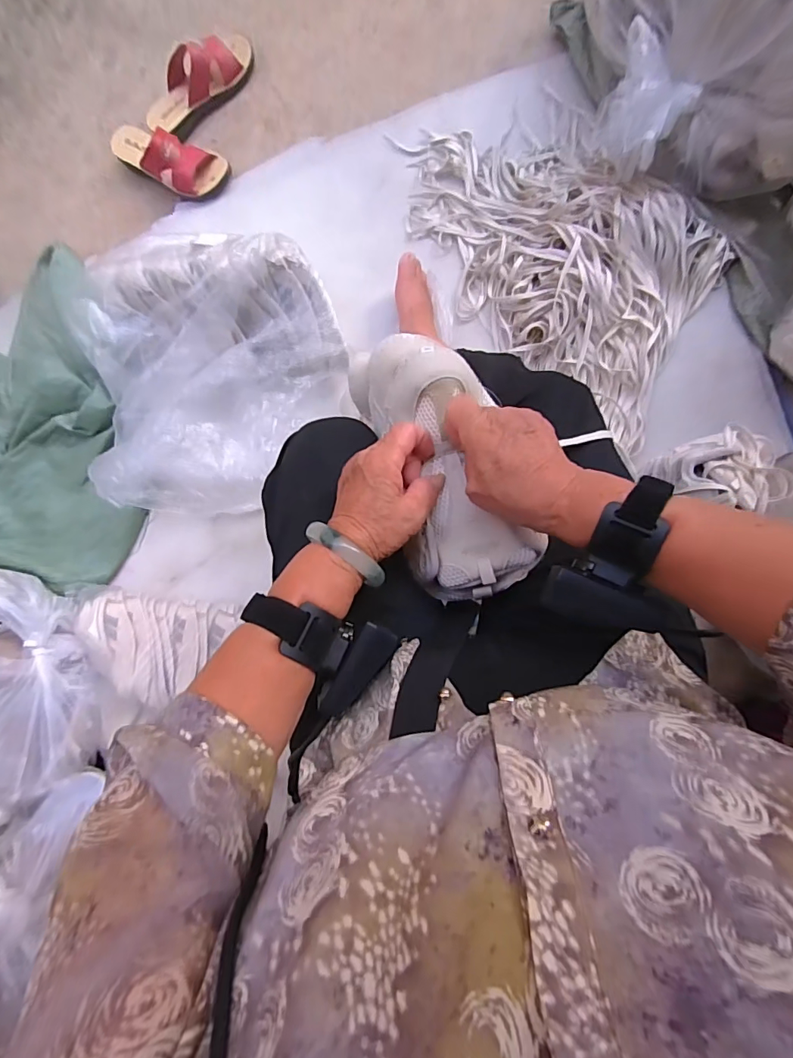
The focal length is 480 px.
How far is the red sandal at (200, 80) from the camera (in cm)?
85.6
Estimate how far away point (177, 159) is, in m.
0.814
